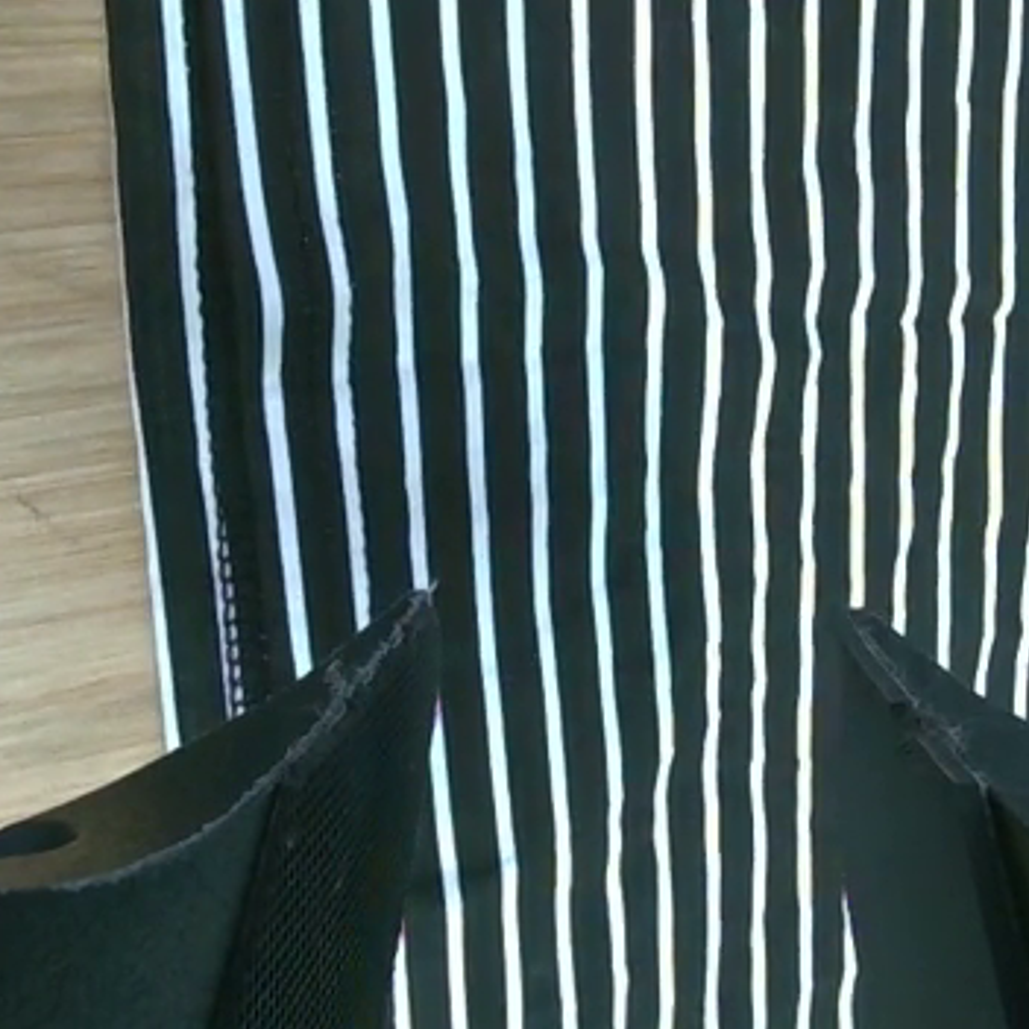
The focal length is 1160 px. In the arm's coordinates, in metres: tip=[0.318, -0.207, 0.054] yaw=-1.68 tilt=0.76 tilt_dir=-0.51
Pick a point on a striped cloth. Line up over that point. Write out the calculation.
Striped cloth: pixel (1007, 212)
Spot straight below the gripper: (550, 551)
Gap right in the picture ≈ 0.083 m
Gap up in the picture ≈ 0.055 m
Picture right, in the arm's axes = (cos(yaw), sin(yaw)) = (cos(-1.68), sin(-1.68)) = (-0.109, -0.994)
Picture up, in the arm's axes = (-sin(yaw), cos(yaw)) = (0.994, -0.109)
Move = gap right · picture right + gap up · picture up = 0.083 · (-0.109, -0.994) + 0.055 · (0.994, -0.109) = (0.046, -0.088) m
Goal = tip + move = (0.318, -0.207) + (0.046, -0.088) = (0.364, -0.295) m
Distance to move = √(0.046² + (-0.088)²) = 0.099 m
Lined up before the move (within 0.02 m)? 0.099 ≥ 0.02, so no
